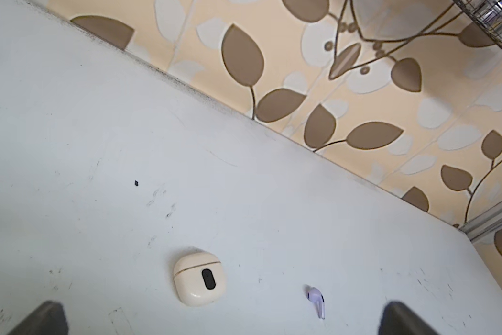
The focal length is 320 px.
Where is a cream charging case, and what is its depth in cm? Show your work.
Position in the image: (198, 268)
Opposite edges: (175, 286), (223, 271)
Size in the image = sqrt((223 - 175)**2 + (286 - 271)**2) = 50 px
True size ~ 5.0 cm
Depth = focal length * true size / size in the image = 320 * 5.0 / 50 = 32.0 cm
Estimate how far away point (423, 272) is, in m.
0.58
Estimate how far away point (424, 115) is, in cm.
65.7
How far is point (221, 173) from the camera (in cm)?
46.4
